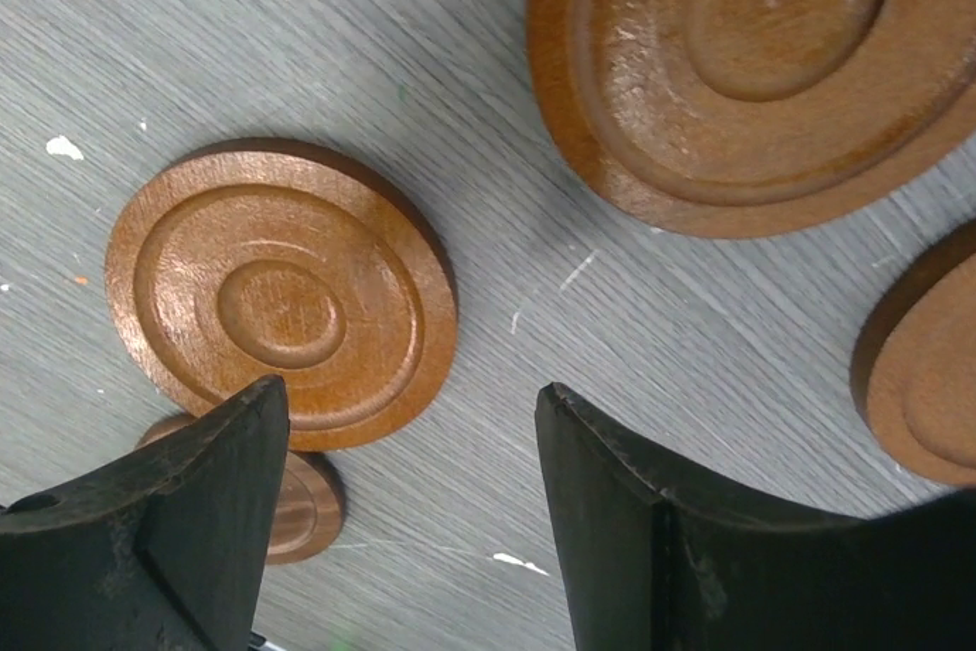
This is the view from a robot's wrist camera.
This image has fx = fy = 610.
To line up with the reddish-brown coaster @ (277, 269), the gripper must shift left.
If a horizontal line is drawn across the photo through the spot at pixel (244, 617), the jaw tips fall above it.
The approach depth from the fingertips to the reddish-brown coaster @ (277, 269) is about 0.046 meters.
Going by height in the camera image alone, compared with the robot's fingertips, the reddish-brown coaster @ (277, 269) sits higher.
